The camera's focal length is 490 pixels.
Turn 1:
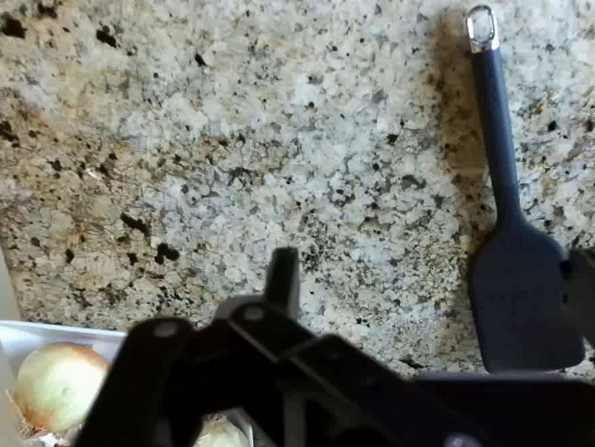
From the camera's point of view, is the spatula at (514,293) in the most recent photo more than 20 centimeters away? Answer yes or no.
Yes.
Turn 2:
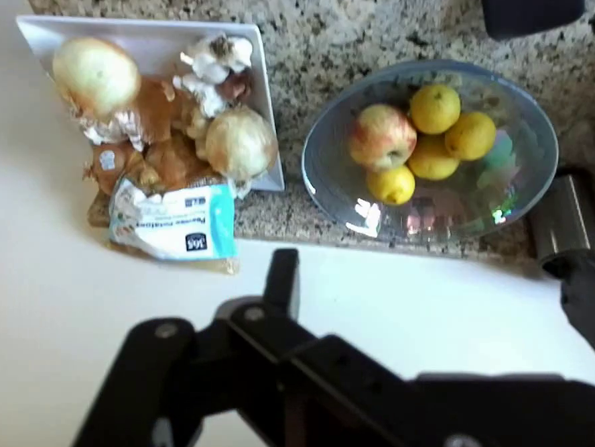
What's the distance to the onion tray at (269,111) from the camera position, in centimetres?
62.2 centimeters.
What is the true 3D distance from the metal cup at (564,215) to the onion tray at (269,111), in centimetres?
41.0 centimeters.
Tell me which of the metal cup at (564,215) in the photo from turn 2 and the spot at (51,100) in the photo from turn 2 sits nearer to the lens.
The metal cup at (564,215) in the photo from turn 2.
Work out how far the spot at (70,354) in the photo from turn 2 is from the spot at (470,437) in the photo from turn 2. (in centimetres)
70.9 centimeters.
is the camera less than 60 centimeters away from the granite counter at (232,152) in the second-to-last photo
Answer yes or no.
Yes.
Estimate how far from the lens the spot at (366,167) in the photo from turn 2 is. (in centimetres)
62.3 centimeters.
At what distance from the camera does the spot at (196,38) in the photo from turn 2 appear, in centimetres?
56.7 centimeters.
